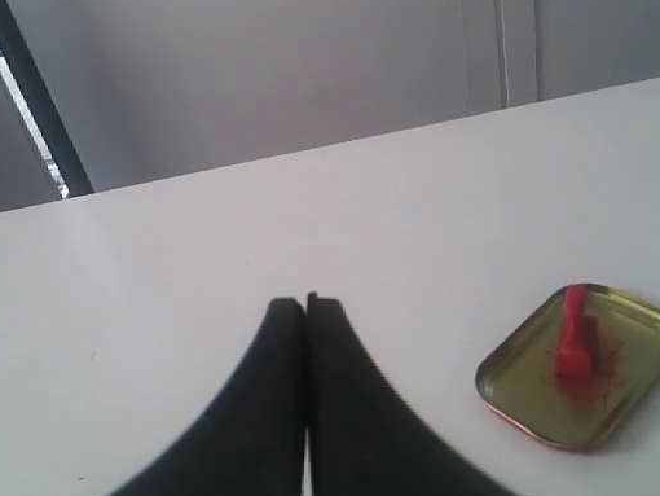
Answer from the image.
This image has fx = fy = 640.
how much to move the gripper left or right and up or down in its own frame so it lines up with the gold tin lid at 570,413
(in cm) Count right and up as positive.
[16.0, -19.3]
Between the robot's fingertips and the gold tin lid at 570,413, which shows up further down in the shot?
the gold tin lid at 570,413
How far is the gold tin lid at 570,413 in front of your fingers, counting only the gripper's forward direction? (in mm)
205
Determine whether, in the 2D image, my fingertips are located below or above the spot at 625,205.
below
